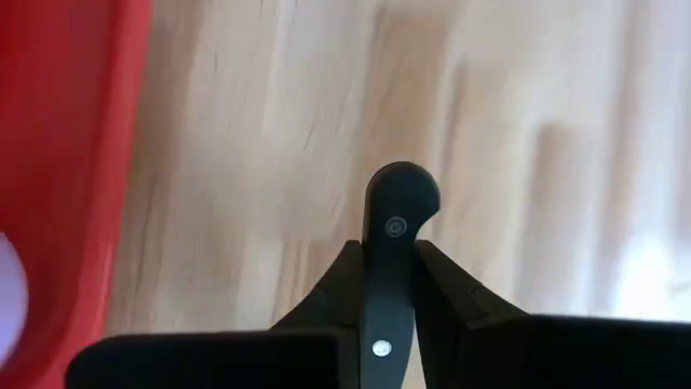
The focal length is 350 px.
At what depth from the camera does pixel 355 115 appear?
0.549ft

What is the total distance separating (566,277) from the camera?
184 mm

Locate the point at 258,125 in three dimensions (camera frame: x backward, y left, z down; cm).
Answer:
(-16.1, 4.3, -3.2)

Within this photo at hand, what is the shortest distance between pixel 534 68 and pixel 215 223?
0.177m

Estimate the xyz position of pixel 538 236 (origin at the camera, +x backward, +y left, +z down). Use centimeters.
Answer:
(-18.2, -9.7, 2.2)

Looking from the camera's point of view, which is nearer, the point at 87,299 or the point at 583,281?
the point at 87,299

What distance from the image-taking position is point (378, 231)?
0.097 meters

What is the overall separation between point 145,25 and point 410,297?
0.461 feet

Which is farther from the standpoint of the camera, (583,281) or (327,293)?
(583,281)

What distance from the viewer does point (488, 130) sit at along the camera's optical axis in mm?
177

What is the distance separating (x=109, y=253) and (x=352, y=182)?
0.339 feet

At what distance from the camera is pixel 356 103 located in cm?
16.7

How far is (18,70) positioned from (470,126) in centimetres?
20.0

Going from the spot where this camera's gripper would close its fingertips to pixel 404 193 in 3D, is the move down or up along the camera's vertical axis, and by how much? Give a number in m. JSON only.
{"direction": "up", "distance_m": 0.019}

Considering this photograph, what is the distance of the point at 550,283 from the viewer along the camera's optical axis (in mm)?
183

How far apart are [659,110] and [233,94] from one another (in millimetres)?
226

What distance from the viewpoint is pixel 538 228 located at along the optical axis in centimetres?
18.2

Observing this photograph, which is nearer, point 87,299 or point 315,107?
point 87,299

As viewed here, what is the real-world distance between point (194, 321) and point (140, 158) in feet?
0.251

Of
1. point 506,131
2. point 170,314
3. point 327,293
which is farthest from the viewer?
point 506,131

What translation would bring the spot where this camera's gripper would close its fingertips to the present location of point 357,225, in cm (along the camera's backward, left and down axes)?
(-5.9, 0.8, -0.4)

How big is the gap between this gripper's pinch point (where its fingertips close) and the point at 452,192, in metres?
0.079

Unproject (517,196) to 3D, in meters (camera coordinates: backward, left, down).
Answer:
(-0.180, -0.085, 0.001)

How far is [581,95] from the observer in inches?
7.28

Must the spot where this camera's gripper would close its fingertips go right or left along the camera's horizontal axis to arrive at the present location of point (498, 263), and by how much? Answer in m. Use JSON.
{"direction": "right", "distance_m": 0.064}

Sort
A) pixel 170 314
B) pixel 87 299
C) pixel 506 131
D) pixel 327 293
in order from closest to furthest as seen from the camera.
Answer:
1. pixel 327 293
2. pixel 87 299
3. pixel 170 314
4. pixel 506 131

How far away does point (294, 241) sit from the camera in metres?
0.164
